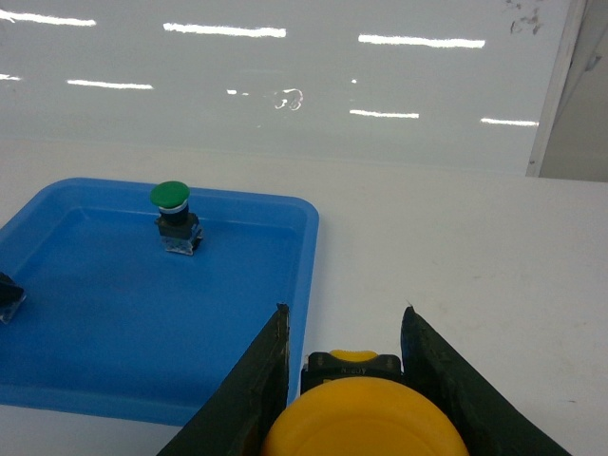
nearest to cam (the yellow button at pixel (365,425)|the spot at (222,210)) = yellow button at pixel (365,425)
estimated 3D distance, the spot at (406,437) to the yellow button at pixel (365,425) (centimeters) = 0.7
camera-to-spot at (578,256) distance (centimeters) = 45.6
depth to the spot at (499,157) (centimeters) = 61.5
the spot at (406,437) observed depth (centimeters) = 6.3
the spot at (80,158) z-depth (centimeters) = 56.4
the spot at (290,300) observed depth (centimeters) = 37.7
